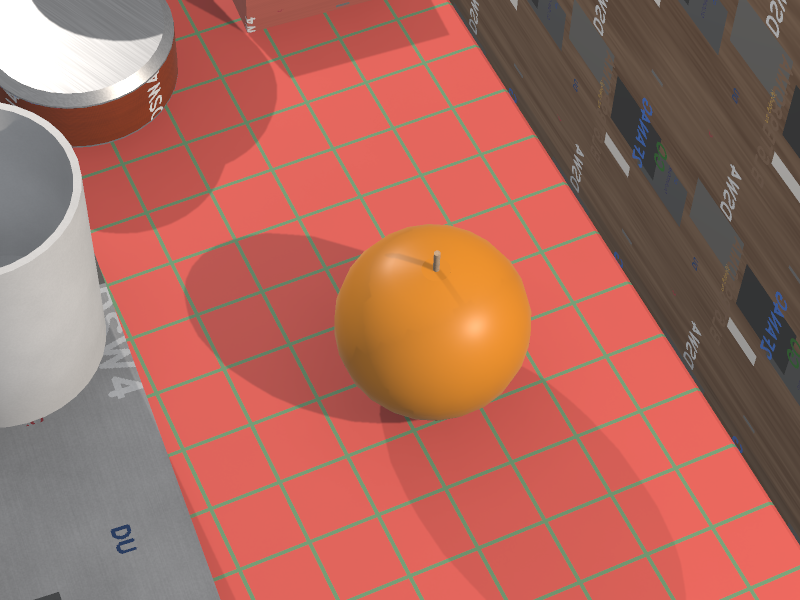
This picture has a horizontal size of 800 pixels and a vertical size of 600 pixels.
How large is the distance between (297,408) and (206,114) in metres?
0.16

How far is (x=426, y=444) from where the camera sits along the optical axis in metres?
0.82

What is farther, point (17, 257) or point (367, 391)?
point (17, 257)

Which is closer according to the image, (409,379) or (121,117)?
(409,379)

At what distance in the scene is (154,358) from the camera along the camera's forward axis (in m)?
0.84

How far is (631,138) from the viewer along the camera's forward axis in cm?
134.3

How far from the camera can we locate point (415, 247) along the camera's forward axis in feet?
2.59

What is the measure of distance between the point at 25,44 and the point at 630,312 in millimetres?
281

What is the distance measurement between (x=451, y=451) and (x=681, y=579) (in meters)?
0.10

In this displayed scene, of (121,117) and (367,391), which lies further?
(121,117)

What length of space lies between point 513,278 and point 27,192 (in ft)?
0.64

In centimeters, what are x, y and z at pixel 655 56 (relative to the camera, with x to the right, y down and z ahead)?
(15.6, -14.9, 126.5)

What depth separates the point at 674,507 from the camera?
0.81 metres

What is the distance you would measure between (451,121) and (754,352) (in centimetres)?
42.8

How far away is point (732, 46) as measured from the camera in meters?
1.17

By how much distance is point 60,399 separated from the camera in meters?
0.82

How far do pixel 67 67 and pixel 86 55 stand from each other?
10mm

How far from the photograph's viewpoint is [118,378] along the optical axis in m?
0.83

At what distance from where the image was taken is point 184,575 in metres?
0.78

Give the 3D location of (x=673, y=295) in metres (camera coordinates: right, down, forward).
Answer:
(0.181, -0.003, 1.367)

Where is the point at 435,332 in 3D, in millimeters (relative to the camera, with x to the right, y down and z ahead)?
(13, 12, 772)
